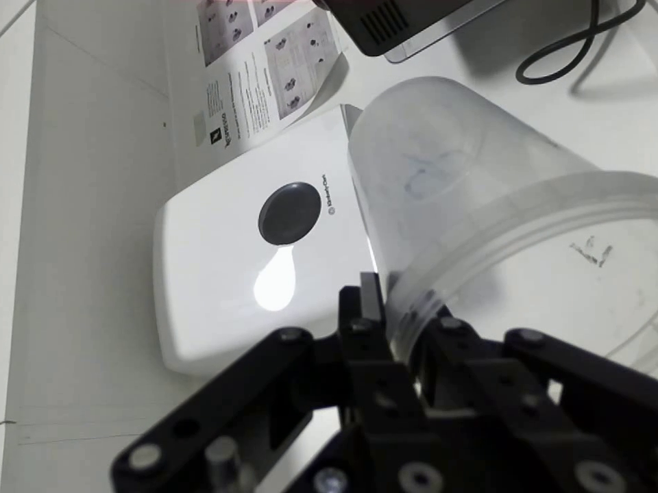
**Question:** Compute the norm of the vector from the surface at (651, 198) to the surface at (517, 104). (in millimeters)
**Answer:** Approx. 470 mm

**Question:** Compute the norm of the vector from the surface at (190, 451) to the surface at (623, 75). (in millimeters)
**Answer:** Approx. 580 mm

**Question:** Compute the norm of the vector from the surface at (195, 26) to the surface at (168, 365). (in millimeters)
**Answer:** Approx. 696 mm

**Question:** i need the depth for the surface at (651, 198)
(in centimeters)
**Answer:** Approx. 13.5 cm

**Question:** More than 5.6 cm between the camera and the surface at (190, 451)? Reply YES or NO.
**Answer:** YES

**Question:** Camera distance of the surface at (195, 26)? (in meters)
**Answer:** Approx. 0.933 m

